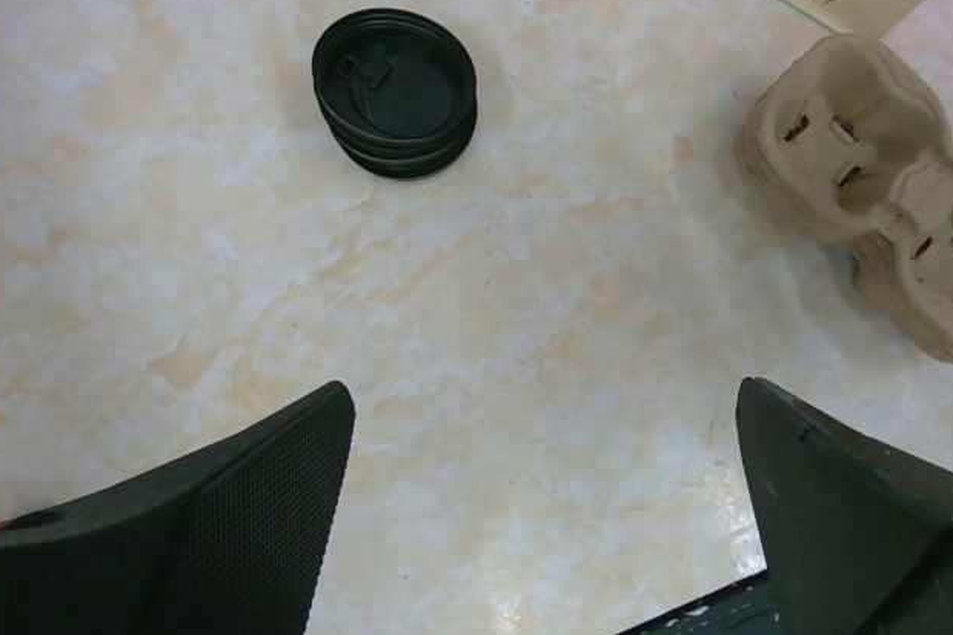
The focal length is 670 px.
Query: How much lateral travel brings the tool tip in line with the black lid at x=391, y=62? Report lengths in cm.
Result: 9.1 to the left
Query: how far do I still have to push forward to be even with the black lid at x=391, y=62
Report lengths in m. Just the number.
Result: 0.283
